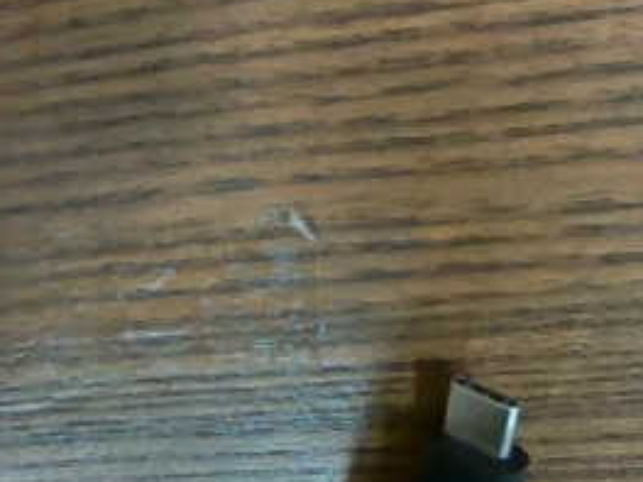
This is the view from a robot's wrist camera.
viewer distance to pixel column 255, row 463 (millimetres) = 99
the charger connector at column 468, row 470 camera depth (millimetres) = 85
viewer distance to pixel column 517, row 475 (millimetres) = 85
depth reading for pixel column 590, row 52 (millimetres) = 76
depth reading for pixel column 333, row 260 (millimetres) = 89
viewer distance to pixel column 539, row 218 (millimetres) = 82
